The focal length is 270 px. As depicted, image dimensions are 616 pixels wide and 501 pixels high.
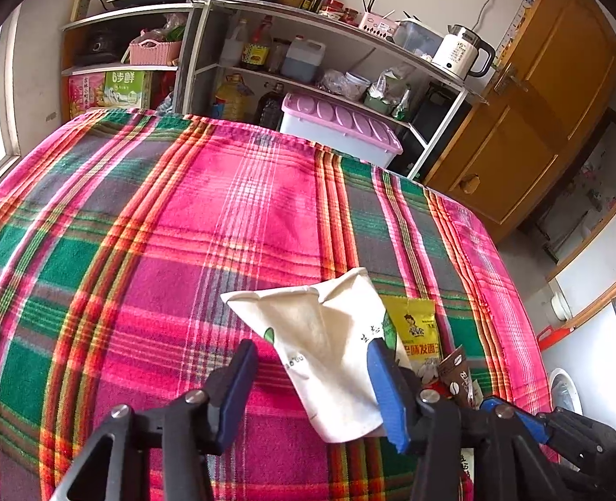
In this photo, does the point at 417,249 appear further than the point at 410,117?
No

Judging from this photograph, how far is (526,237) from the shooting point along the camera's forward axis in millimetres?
2229

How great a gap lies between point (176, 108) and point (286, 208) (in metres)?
1.00

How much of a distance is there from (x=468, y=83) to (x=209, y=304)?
4.364 ft

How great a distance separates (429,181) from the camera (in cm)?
116.8

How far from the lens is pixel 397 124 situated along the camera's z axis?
1182mm

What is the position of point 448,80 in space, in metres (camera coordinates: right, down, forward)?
(0.547, -0.693, 0.789)

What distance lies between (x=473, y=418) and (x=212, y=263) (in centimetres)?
14.6

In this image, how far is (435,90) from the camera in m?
1.10

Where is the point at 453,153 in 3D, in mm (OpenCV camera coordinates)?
(668, -466, 1039)

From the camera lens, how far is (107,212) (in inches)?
5.57

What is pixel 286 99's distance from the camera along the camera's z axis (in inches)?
38.93

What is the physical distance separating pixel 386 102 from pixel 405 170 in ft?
1.15

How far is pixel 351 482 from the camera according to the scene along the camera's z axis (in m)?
0.09

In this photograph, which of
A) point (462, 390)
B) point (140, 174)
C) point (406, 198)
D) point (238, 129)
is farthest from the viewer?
point (406, 198)

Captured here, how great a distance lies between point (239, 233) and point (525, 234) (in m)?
3.25

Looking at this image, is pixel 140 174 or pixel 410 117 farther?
pixel 410 117

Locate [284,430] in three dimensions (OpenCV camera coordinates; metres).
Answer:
(-0.011, 0.080, 0.099)

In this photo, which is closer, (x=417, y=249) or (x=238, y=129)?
(x=417, y=249)

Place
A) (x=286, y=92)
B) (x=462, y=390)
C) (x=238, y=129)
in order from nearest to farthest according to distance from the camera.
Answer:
(x=462, y=390)
(x=238, y=129)
(x=286, y=92)

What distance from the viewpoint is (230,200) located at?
186 mm

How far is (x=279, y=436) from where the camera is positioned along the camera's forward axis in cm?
9.7

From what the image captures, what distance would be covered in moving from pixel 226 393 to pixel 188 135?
24.3cm
